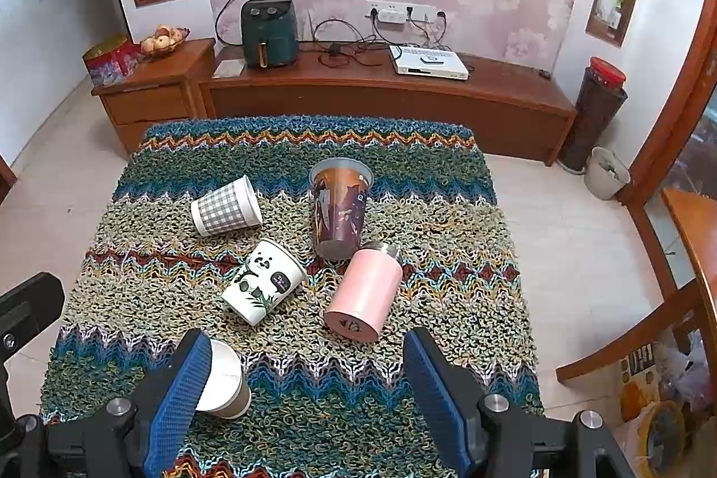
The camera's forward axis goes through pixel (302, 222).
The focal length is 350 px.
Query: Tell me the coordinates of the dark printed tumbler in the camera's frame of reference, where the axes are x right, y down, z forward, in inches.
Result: (1.5, -1.7, 16.8)
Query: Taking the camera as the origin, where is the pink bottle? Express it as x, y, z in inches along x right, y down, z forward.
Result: (2.3, 2.1, 14.4)
